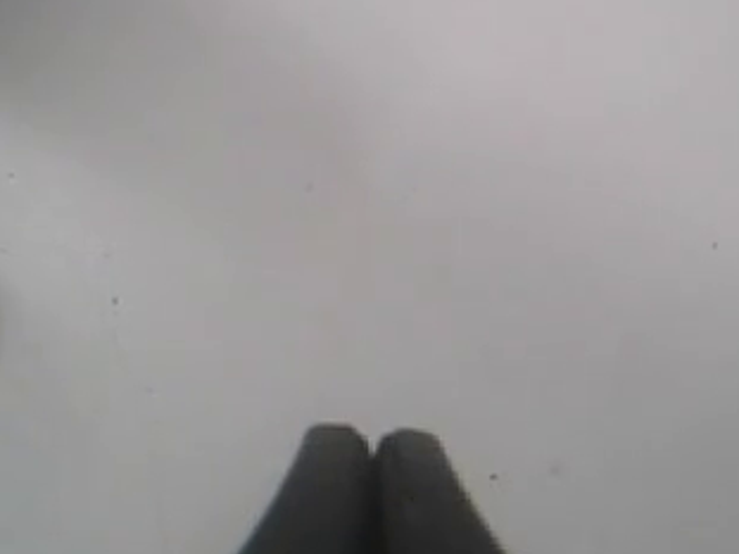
The picture puts pixel x=359, y=29 at a depth of 324 mm.
Between pixel x=706, y=298 and pixel x=414, y=552, the distance is 273 mm.
Pixel x=709, y=536 has a depth from the camera of 351 mm.
Relative to the camera, pixel x=706, y=298 sits at a depth of 348 mm.
The depth of pixel x=528, y=355 is 338 mm.
The distance from pixel x=348, y=124 to pixel x=359, y=29 is 27 mm.
Measured from the camera, the closer of pixel x=414, y=552 and pixel x=512, y=336 is pixel x=414, y=552.
